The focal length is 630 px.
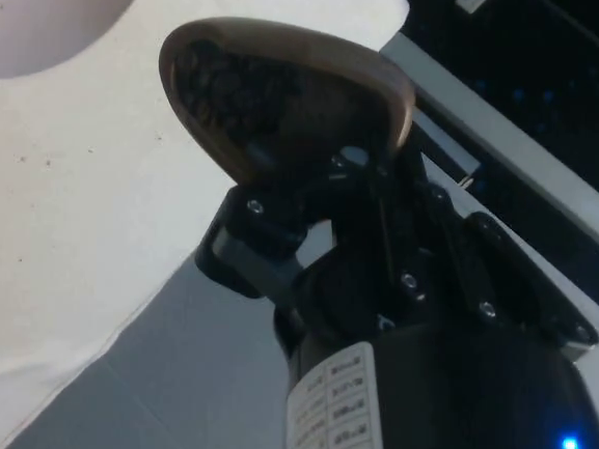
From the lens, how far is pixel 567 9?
7.691 feet

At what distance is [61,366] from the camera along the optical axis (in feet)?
2.441

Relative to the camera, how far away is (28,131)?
1.357 ft

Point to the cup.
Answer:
(287, 95)

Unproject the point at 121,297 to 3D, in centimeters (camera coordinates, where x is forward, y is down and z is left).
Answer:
(72.4, 8.4, 20.4)

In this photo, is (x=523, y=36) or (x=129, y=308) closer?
(x=129, y=308)

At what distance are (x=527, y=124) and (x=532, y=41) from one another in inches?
12.35

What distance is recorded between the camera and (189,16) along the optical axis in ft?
1.471

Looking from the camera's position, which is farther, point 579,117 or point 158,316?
point 579,117

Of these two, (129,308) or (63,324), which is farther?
(129,308)

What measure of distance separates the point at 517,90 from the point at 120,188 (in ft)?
6.927

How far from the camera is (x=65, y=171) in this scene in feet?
1.557

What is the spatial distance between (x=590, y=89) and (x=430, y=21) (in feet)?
2.145

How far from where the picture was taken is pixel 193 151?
59.7 cm

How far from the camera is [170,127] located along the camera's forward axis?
53.7 centimetres

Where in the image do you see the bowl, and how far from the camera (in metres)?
(36, 23), 0.315 metres

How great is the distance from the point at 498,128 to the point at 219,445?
1084 millimetres

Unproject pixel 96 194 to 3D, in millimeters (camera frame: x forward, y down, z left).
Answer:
(527, -25, 169)

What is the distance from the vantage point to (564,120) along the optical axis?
2304 mm
